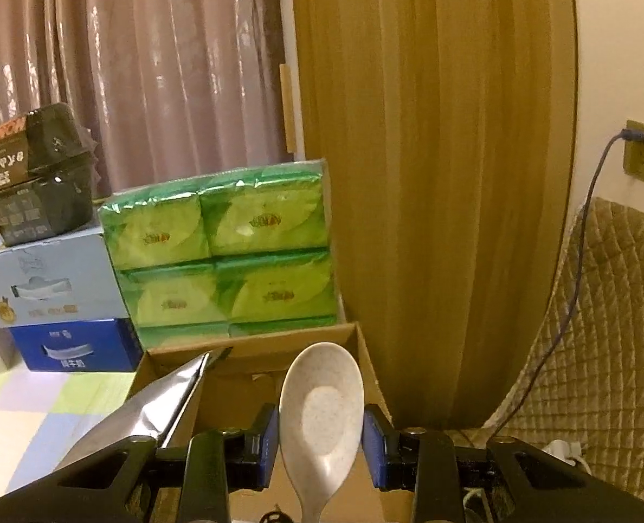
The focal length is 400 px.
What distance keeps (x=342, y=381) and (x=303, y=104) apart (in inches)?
21.07

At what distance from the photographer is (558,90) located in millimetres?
601

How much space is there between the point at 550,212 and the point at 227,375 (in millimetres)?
665

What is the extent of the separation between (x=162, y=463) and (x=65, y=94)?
159.5 centimetres

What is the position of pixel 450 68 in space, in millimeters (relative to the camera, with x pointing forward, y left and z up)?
(582, -205, 319)

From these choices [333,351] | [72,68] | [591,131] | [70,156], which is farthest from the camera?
[72,68]

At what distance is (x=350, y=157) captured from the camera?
24.99 inches

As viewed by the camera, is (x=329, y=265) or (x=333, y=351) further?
(x=329, y=265)

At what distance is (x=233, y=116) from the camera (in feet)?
4.406

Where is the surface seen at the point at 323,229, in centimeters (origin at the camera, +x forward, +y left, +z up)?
(43.4, -0.1, 3.4)

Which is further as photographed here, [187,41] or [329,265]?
[187,41]

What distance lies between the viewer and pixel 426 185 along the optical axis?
664 mm

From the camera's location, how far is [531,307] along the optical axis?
795 mm

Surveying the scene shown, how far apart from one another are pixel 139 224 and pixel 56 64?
49.73 inches

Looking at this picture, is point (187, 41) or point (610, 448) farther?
point (187, 41)

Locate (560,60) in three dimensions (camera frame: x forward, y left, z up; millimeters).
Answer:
(577, -425, 379)

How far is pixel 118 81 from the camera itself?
4.139 ft

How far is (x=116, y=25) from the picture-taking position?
117.3cm

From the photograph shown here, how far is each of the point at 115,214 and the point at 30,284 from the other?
19.7cm

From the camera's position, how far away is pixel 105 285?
0.476 metres

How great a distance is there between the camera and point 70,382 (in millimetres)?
513

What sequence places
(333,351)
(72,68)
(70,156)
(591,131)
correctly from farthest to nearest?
(72,68) > (591,131) > (70,156) > (333,351)

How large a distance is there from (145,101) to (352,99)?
108.2cm
